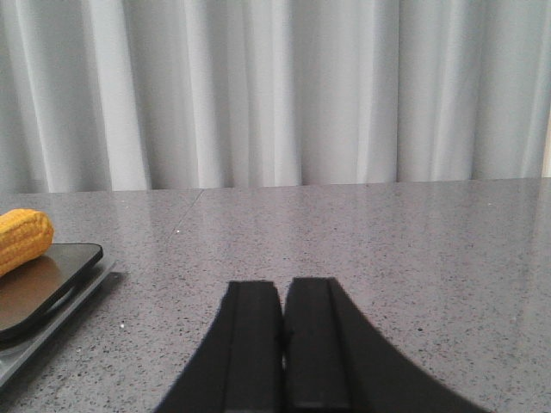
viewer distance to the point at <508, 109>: 27 inches
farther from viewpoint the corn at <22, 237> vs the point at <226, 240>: The point at <226, 240>
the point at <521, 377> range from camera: 11 inches
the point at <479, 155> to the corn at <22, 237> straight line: 26 inches
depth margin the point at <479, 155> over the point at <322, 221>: 6 inches
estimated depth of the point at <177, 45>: 26 inches
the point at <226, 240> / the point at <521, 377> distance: 12 inches
